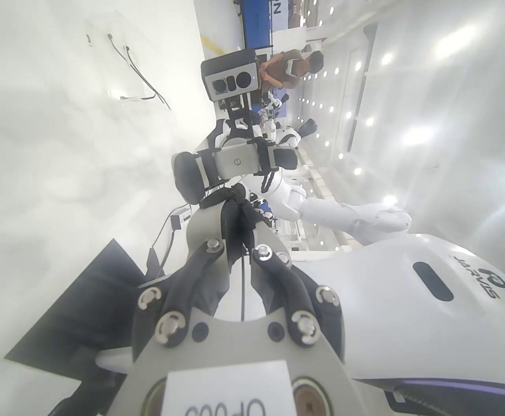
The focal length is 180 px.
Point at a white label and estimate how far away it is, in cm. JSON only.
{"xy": [258, 389], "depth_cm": 4.7}
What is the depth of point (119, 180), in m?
0.252
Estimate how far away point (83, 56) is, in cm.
20.8
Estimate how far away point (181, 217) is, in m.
1.528
